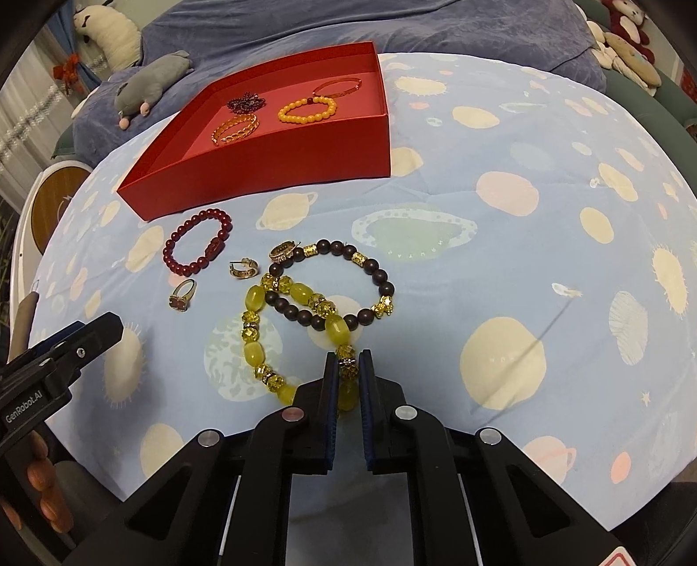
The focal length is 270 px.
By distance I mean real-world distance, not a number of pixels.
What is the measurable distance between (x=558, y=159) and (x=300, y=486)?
296mm

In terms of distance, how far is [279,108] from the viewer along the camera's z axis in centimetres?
26.9

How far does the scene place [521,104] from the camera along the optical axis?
0.704 feet

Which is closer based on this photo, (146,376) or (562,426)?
(562,426)

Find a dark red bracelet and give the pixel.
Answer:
(196, 247)

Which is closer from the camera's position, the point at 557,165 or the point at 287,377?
the point at 287,377

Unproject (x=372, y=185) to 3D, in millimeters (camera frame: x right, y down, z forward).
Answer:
(16, -66, 176)

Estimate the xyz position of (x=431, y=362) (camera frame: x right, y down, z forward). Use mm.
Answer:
(39, 37, 119)

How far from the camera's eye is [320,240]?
162mm

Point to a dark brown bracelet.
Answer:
[370, 271]

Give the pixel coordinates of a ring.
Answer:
(183, 295)

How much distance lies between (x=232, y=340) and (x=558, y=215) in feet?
0.734

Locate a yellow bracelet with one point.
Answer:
[256, 326]

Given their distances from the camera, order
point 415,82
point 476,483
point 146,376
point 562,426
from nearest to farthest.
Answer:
1. point 476,483
2. point 562,426
3. point 146,376
4. point 415,82

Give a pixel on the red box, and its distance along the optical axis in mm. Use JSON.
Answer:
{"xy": [269, 170], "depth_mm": 173}

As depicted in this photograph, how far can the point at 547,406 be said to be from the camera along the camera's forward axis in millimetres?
96

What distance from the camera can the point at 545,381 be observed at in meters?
0.102

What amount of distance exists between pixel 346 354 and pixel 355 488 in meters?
0.065

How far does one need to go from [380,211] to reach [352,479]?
149 mm

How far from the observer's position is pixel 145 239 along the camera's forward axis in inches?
8.05

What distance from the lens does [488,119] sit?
0.201 meters

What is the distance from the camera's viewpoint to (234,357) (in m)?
0.137
